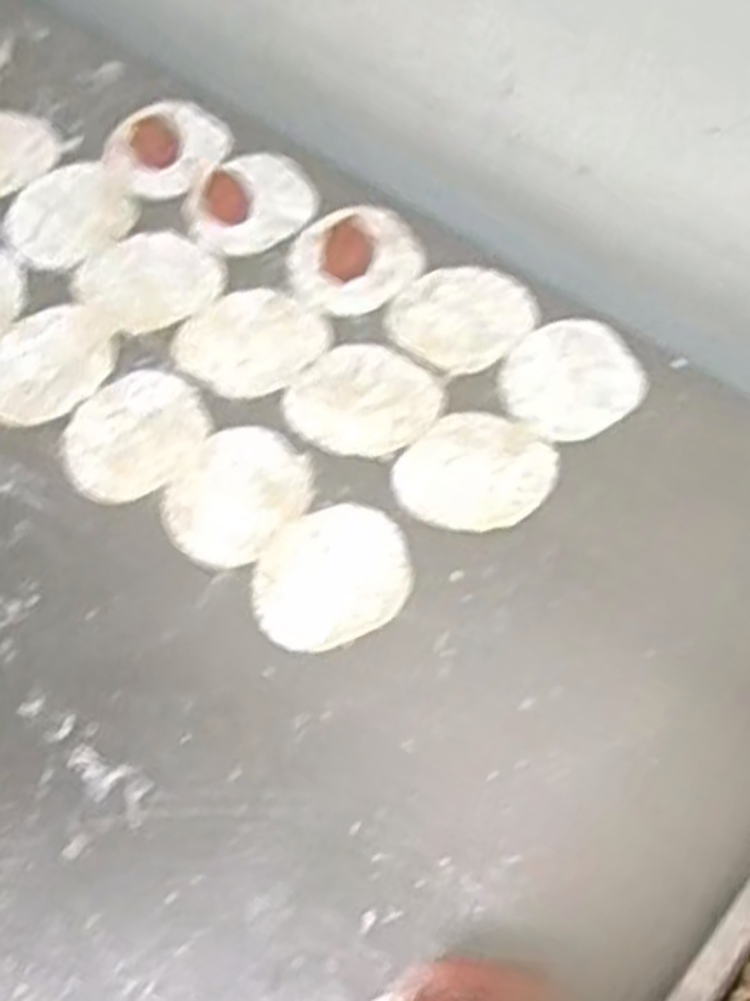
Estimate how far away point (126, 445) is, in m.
0.636
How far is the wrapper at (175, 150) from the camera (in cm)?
73.5
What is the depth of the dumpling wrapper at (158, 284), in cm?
68.8
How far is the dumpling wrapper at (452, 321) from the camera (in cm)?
67.6
